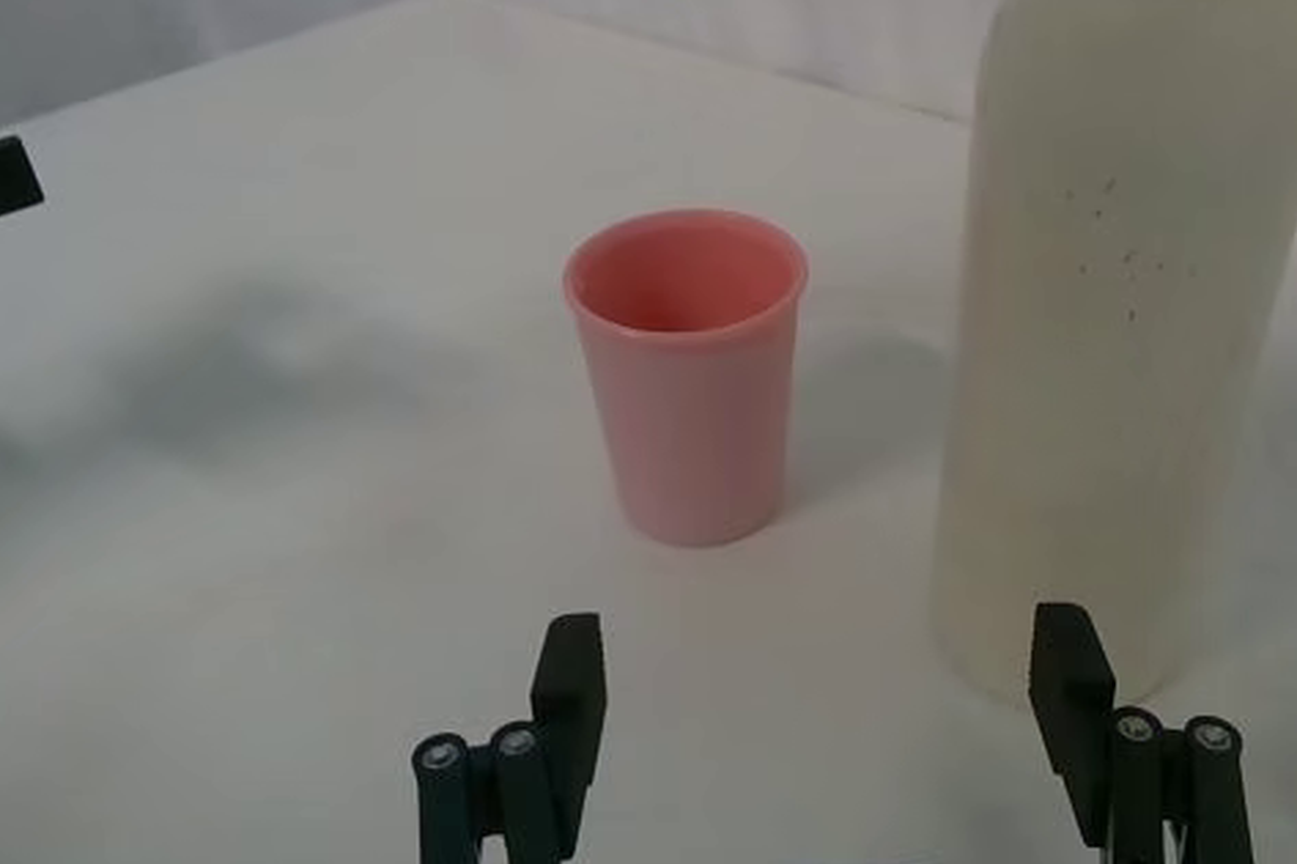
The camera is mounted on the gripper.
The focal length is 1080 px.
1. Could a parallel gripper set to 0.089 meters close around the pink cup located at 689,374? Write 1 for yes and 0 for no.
1
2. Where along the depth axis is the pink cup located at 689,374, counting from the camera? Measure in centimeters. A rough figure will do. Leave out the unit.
28
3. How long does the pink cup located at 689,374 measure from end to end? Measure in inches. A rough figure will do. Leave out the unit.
4
